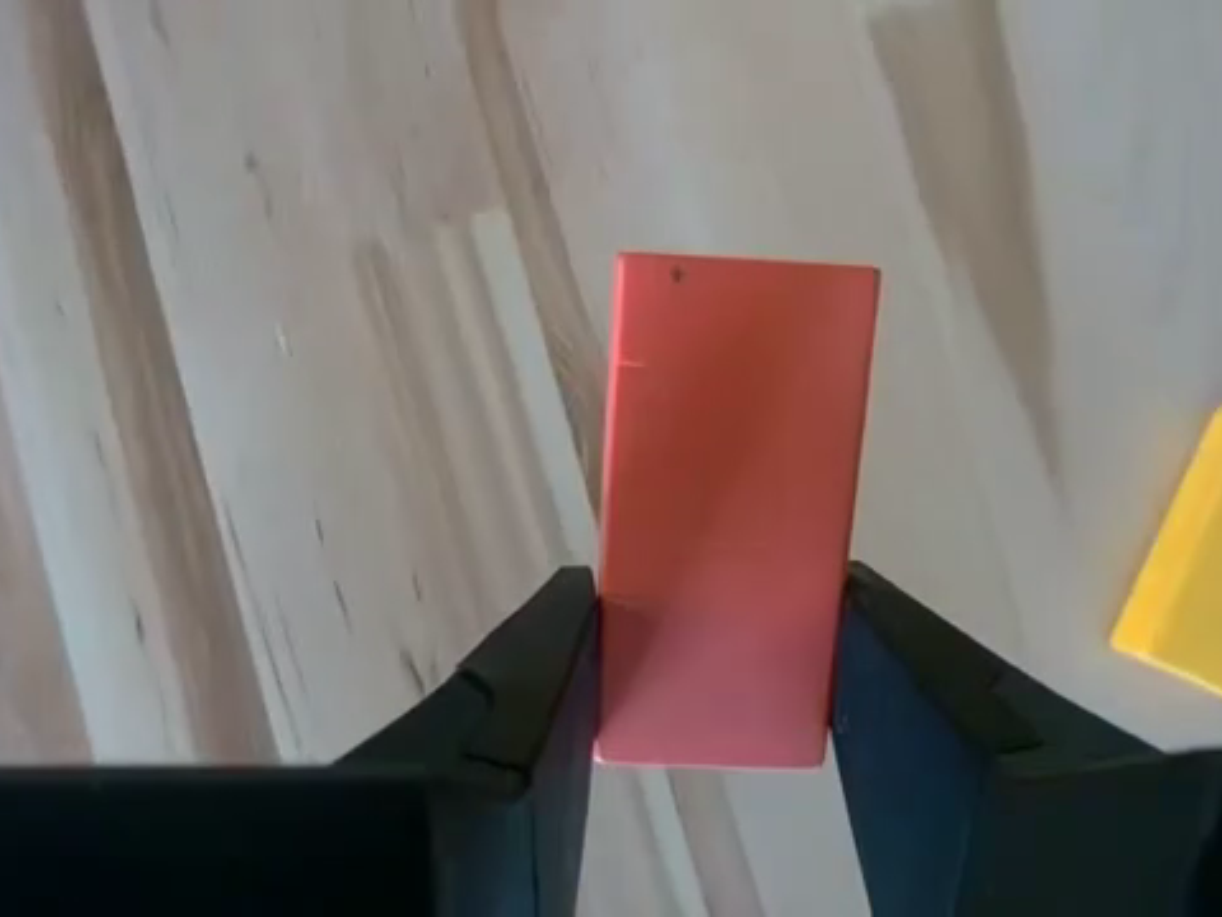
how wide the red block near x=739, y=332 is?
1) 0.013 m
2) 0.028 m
2
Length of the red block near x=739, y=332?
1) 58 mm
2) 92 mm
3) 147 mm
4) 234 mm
1
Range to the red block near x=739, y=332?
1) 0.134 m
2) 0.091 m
2
